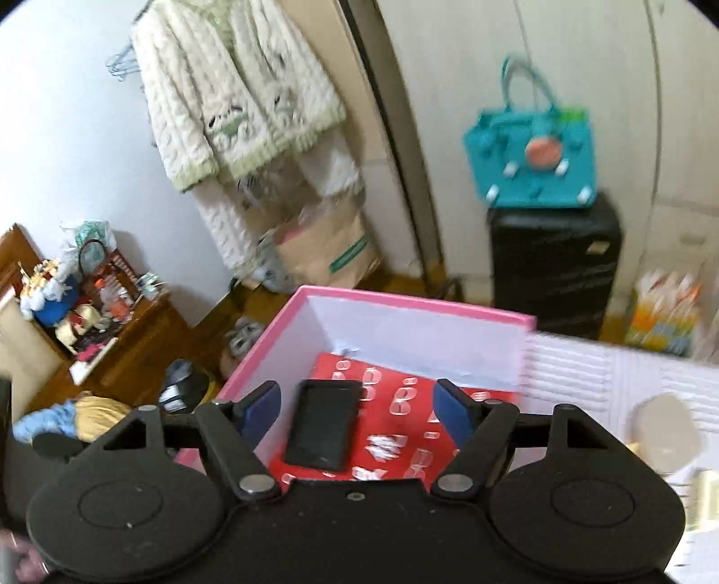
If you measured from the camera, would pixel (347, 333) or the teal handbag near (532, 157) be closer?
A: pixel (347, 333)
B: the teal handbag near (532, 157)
A
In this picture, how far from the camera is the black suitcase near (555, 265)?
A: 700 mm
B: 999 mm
A
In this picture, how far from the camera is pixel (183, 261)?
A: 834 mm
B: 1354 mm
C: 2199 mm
B
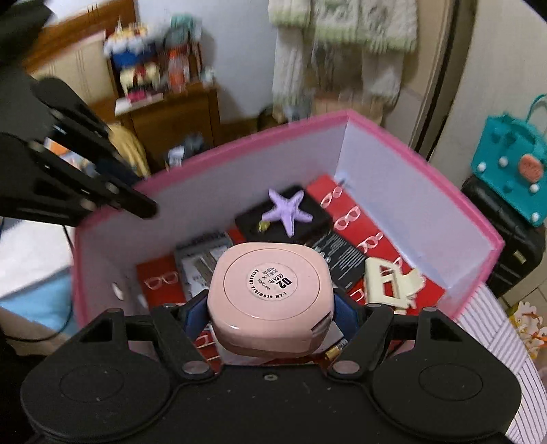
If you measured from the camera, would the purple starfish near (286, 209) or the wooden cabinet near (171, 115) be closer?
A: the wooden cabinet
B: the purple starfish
B
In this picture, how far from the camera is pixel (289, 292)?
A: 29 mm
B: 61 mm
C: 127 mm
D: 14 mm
C
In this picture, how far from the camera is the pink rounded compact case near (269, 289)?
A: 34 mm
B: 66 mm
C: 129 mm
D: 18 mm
C
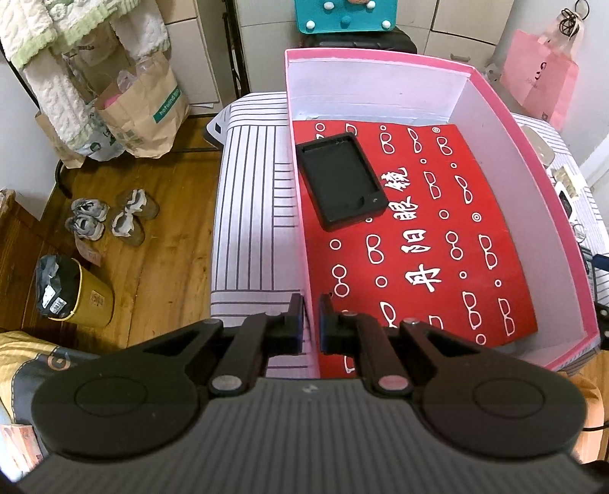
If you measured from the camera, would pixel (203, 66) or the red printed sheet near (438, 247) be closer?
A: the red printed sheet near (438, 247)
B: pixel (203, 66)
A
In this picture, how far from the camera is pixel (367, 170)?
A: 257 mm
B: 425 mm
A
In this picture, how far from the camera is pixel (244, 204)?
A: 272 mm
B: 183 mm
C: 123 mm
A
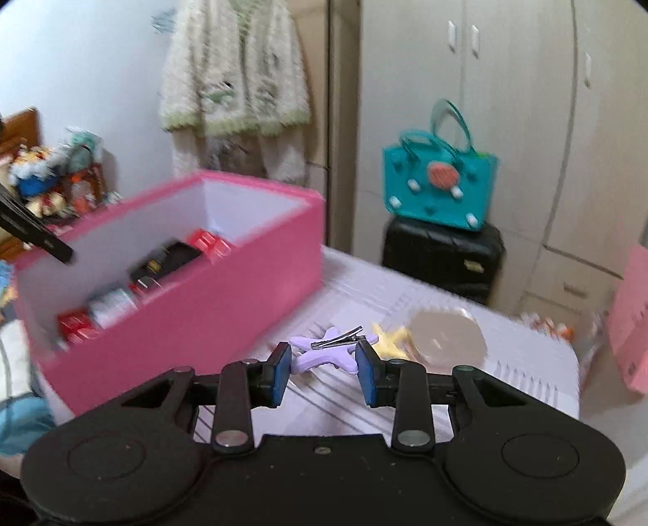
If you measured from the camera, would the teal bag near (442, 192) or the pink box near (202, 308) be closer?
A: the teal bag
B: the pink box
B
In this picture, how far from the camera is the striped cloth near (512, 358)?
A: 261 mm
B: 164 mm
A
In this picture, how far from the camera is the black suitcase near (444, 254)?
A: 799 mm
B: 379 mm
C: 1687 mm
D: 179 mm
A
